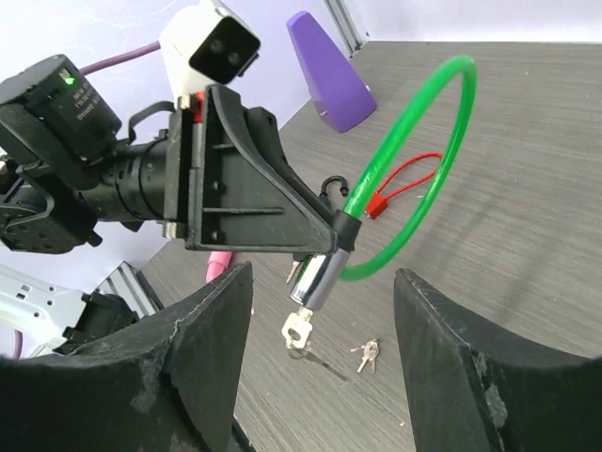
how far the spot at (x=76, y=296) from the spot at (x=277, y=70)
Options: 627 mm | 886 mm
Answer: 627 mm
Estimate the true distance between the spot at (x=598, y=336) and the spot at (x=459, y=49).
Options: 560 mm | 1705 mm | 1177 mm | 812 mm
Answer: 560 mm
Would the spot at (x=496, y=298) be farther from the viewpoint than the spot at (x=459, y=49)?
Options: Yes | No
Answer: No
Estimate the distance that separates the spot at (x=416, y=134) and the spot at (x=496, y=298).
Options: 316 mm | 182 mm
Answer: 316 mm
